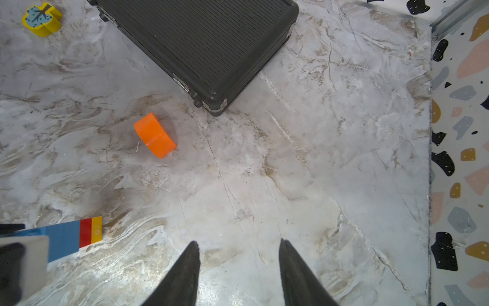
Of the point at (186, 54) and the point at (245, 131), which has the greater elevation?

The point at (186, 54).

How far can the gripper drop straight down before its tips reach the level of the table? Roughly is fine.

0.17m.

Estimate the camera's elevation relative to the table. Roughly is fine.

0.28m.

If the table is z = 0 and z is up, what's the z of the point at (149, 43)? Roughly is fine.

0.06m.

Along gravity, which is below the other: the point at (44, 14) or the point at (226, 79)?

The point at (44, 14).

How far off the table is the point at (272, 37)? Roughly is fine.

0.06m.

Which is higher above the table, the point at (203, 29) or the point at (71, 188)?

The point at (203, 29).

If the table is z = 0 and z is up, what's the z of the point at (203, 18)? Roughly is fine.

0.07m.

